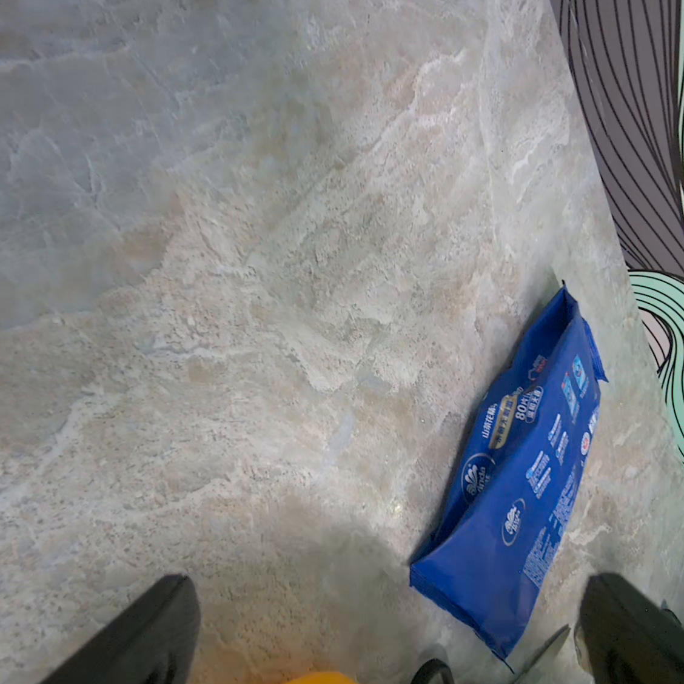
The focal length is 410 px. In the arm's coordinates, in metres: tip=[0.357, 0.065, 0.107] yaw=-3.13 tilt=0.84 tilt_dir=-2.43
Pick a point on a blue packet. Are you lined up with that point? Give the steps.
Blue packet: at (480, 564)
Spot straight below the gripper: (235, 498)
Gap right in the picture ≈ 0.137 m
Gap up in the picture ≈ -0.058 m
Picture right, in the arm's axes = (cos(yaw), sin(yaw)) = (cos(-3.13), sin(-3.13)) = (-1.000, -0.012)
Picture up, in the arm's axes = (-sin(yaw), cos(yaw)) = (0.012, -1.000)
Move = gap right * picture right + gap up * picture up = 0.137 * (-1.000, -0.012) + (-0.058) * (0.012, -1.000) = (-0.138, 0.056) m
Goal = tip + move = (0.357, 0.065) + (-0.138, 0.056) = (0.219, 0.121) m
Distance to move = sqrt((-0.138)^2 + 0.056^2) = 0.149 m
Lined up (within 0.02 m)? 0.149 >= 0.02, so no
